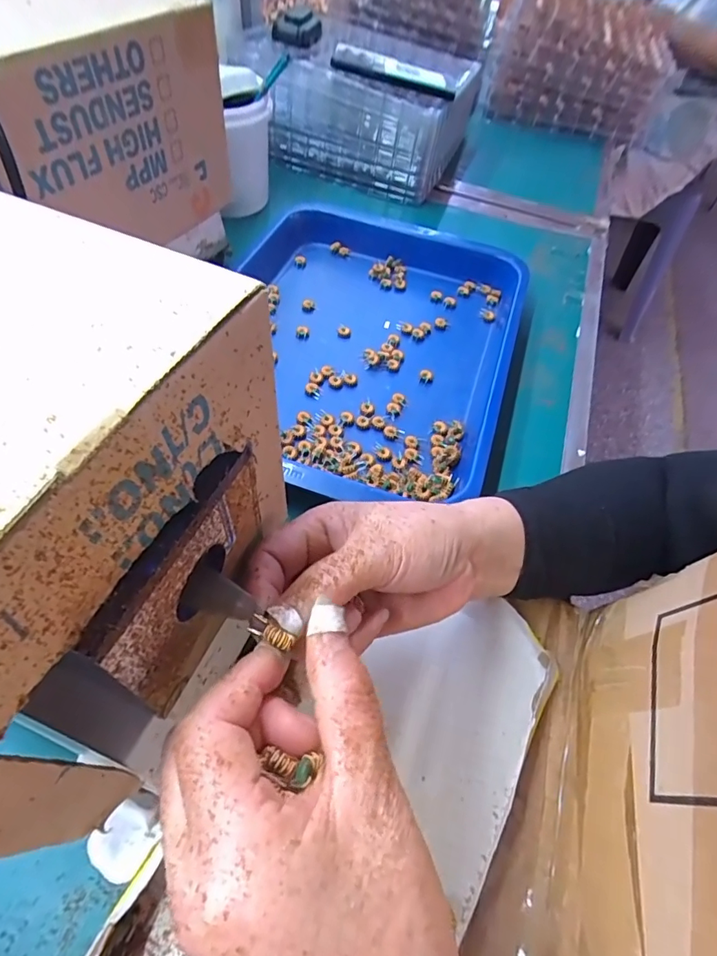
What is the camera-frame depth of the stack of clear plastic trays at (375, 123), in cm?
65.4
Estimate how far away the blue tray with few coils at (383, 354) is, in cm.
47.5
